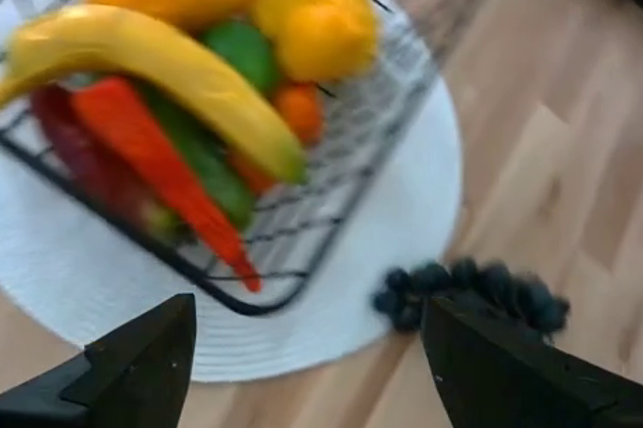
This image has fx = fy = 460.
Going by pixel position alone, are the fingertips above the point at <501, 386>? yes
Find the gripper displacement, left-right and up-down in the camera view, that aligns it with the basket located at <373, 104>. right 6.6 cm, up 3.3 cm
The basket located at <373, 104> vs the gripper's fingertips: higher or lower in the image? higher
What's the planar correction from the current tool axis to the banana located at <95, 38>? left 10.7 cm, up 7.4 cm
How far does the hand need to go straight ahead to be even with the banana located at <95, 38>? about 16.3 cm
